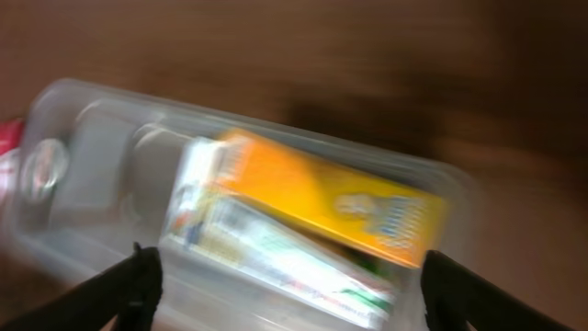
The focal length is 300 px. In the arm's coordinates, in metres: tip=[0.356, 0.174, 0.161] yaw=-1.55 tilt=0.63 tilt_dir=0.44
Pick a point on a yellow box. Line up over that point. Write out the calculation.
Yellow box: at (374, 214)
Going straight down, the gripper lands at: (332, 243)
Offset right in the image ≈ 0.023 m
Offset up in the image ≈ 0.018 m
Image right, in the arm's axes = (cos(yaw), sin(yaw)) = (cos(-1.55), sin(-1.55)) = (0.021, -1.000)
Image up, in the arm's axes = (-sin(yaw), cos(yaw)) = (1.000, 0.021)
Move = offset right × image right + offset up × image up = 0.023 × (0.021, -1.000) + 0.018 × (1.000, 0.021) = (0.018, -0.023) m
Target = tip + move = (0.356, 0.174) + (0.018, -0.023) = (0.374, 0.151) m
Distance to move = √(0.018² + (-0.023)²) = 0.029 m
Lined up before moving (within 0.02 m)? 0.029 ≥ 0.02, so no
